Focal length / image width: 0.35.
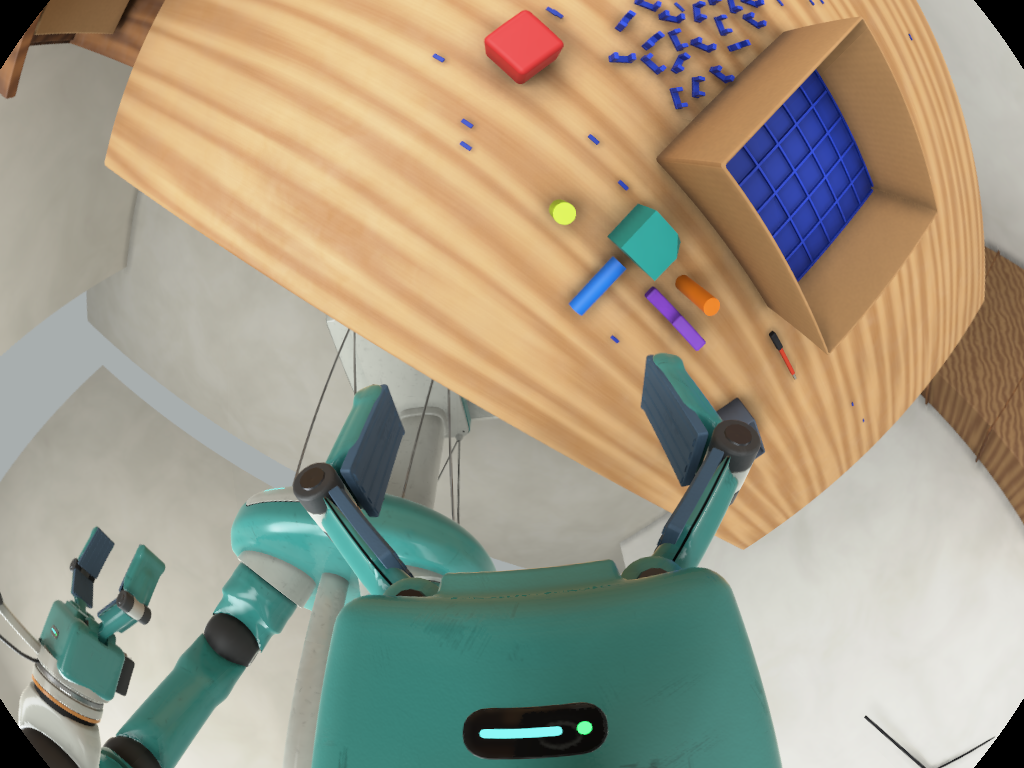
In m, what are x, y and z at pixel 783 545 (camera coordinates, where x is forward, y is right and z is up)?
(1.274, 1.304, -0.776)

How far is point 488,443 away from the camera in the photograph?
1.581 meters

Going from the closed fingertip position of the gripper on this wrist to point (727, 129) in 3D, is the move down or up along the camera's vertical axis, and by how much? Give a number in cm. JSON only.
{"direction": "up", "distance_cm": 23.1}

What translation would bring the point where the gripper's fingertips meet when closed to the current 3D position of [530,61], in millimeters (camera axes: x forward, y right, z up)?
(96, 14, 291)

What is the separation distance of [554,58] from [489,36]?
72 mm

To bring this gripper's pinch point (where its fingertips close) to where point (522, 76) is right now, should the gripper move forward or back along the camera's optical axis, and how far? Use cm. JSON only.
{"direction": "forward", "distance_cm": 11.3}

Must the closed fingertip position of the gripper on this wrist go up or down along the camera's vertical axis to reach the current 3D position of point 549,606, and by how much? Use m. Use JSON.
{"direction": "down", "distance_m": 0.030}

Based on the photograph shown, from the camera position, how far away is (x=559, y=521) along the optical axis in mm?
1961

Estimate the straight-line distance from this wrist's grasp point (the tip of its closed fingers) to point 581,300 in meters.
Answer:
0.302

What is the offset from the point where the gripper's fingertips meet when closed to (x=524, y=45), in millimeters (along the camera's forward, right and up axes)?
(86, 8, 305)

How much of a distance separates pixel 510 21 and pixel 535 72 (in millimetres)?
63

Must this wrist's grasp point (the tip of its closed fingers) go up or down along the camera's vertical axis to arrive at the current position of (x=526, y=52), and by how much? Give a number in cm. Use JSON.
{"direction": "up", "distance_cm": 29.9}

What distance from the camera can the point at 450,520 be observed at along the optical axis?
54.5cm

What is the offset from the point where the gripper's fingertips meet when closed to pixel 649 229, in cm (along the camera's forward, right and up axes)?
(19.1, 13.7, 16.1)

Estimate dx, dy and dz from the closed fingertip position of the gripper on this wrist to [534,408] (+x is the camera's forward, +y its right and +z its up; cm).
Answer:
(38.9, 3.0, -3.2)

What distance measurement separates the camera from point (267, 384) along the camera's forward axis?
4.471 ft

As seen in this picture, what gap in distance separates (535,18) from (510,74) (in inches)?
2.66

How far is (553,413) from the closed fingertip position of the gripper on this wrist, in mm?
402

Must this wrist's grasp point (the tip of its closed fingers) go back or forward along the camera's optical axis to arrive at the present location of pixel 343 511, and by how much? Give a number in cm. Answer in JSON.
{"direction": "back", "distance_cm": 5.3}

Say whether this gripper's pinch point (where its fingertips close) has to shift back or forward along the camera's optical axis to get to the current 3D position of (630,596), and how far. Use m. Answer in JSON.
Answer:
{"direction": "back", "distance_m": 0.089}
